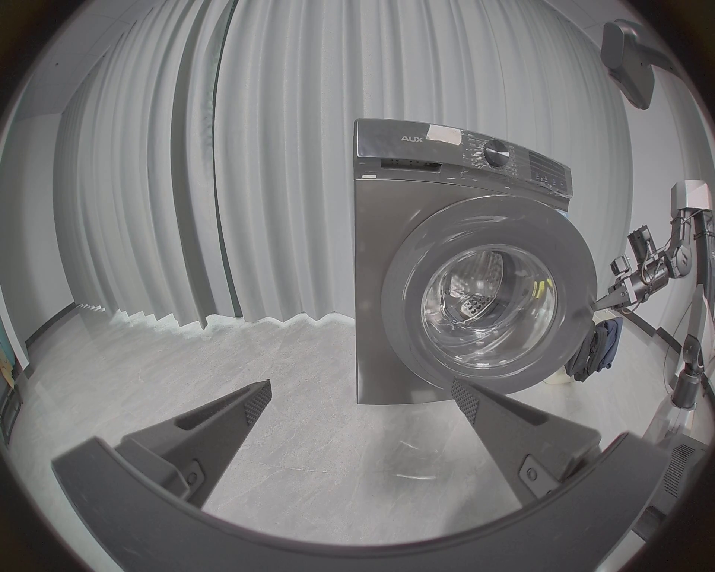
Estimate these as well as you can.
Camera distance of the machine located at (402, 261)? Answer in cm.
About 38 cm from the camera.
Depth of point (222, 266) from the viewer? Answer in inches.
It's roughly 37 in from the lens.
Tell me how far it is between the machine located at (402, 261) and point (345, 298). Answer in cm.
Best guess: 72 cm.
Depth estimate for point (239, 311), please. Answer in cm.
That's 109 cm.
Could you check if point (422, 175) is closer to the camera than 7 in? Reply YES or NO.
NO
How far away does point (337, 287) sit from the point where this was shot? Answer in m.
Roughly 1.06 m from the viewpoint.
